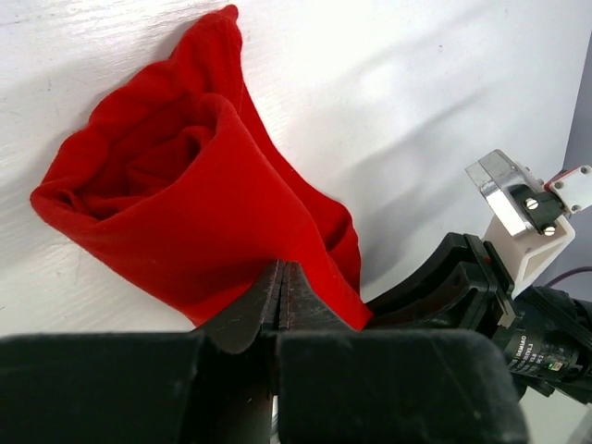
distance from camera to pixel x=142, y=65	16.1 cm
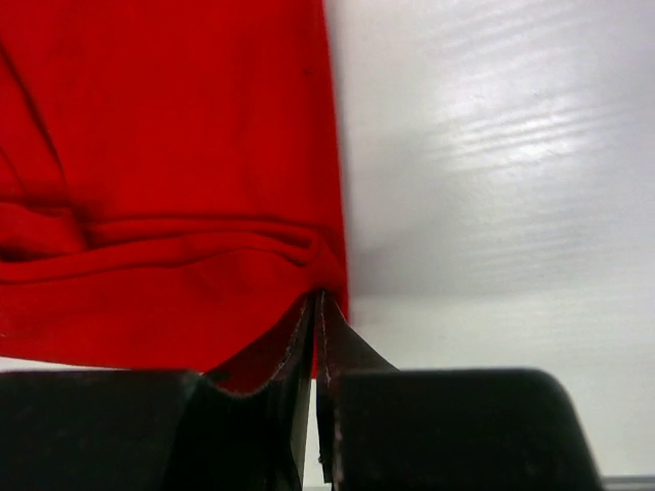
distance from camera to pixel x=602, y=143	11.7 cm
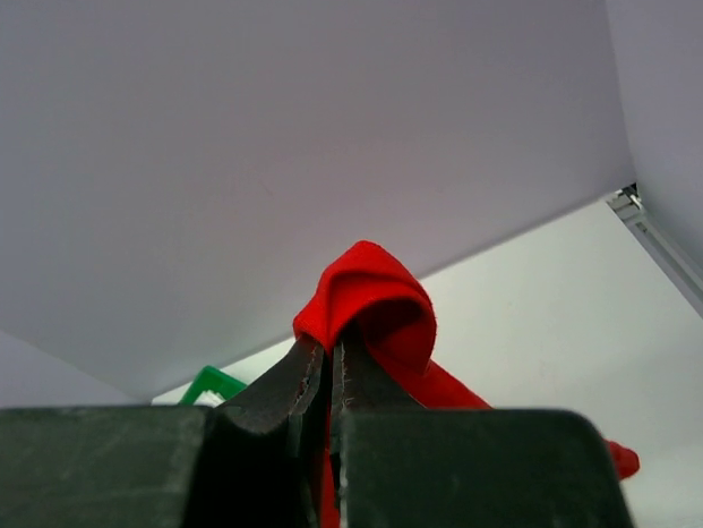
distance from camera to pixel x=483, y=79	62.6 cm
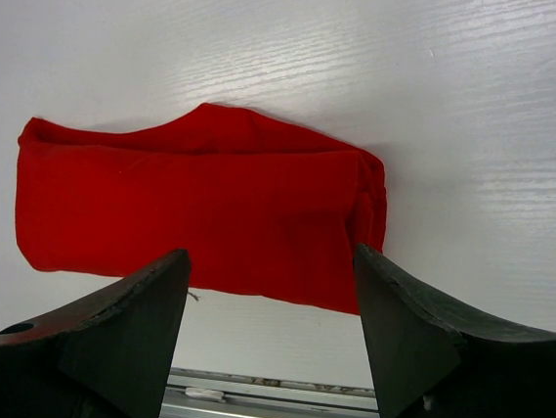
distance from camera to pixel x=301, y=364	28.5 cm
